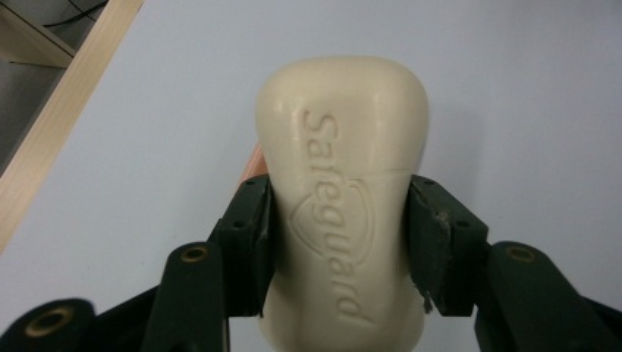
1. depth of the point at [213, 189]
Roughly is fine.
0.24 meters
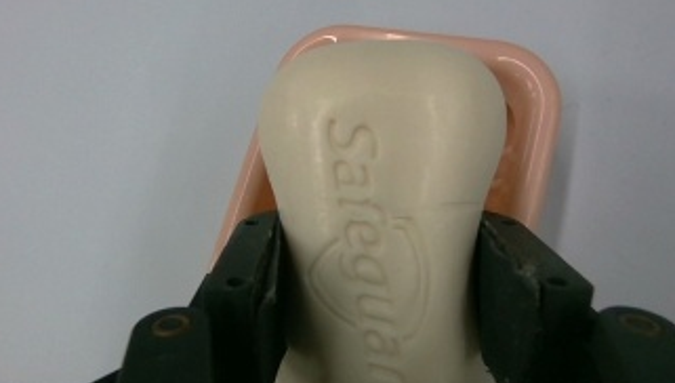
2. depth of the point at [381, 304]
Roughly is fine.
0.08 meters
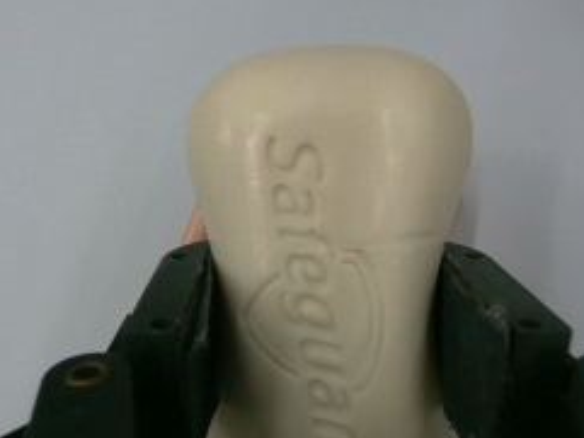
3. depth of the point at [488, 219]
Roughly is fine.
0.20 meters
